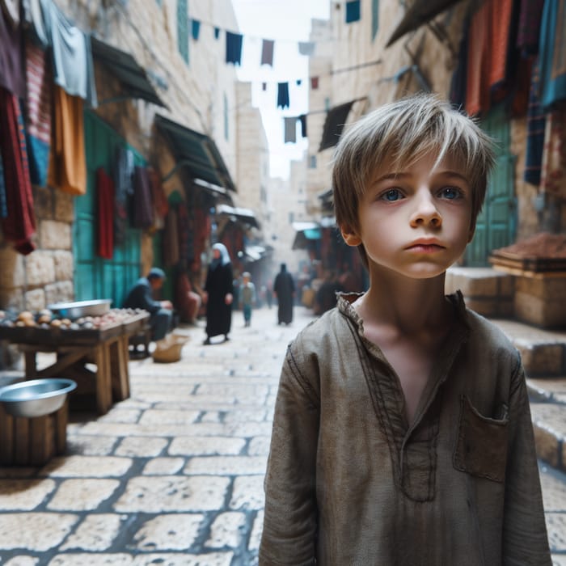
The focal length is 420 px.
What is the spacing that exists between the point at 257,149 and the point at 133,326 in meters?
22.6

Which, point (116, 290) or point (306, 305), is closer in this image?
point (116, 290)

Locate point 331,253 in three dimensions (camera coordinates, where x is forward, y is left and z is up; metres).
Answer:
(15.37, -1.81, 1.09)

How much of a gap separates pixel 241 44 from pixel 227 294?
5387mm

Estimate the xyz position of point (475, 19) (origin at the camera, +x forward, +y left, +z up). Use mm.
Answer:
(5512, -2549, 3504)

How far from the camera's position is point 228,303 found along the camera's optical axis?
25.7ft

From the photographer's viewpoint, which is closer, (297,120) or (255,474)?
(255,474)

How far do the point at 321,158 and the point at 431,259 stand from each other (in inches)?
918

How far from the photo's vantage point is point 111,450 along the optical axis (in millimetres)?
2934

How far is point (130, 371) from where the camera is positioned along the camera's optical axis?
5289 millimetres

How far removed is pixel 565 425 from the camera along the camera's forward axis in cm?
258

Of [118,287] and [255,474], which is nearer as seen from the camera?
[255,474]

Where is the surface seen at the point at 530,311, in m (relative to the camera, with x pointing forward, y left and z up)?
(4.33, -2.58, -0.30)

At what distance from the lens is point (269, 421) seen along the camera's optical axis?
3531mm

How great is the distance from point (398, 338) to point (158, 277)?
6.56m

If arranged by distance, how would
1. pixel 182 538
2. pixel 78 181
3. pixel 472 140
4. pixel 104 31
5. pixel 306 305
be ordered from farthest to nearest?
1. pixel 306 305
2. pixel 104 31
3. pixel 78 181
4. pixel 182 538
5. pixel 472 140

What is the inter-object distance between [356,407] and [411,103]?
659mm

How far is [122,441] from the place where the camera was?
3.10 m

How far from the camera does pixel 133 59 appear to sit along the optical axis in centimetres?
571

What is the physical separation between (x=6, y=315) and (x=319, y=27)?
29.2 meters

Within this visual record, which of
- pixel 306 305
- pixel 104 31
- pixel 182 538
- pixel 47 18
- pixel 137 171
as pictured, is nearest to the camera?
pixel 182 538

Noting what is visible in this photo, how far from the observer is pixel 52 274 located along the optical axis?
510cm

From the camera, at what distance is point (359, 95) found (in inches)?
516
